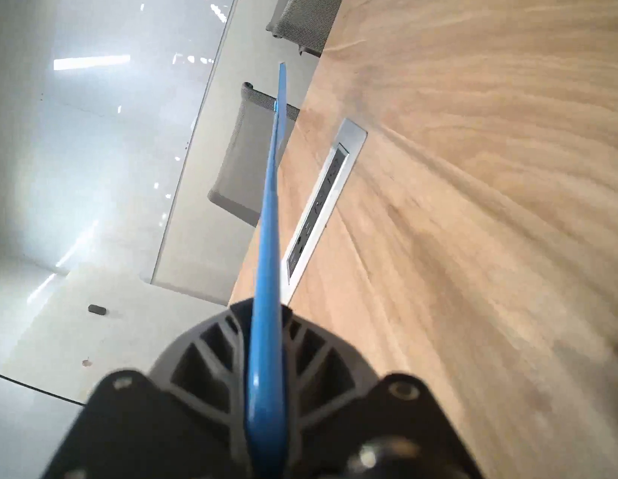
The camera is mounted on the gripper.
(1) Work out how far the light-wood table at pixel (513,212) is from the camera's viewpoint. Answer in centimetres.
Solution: 16 cm
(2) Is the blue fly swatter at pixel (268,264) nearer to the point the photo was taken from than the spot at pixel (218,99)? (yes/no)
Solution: yes
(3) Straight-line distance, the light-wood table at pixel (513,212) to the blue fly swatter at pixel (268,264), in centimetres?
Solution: 11 cm
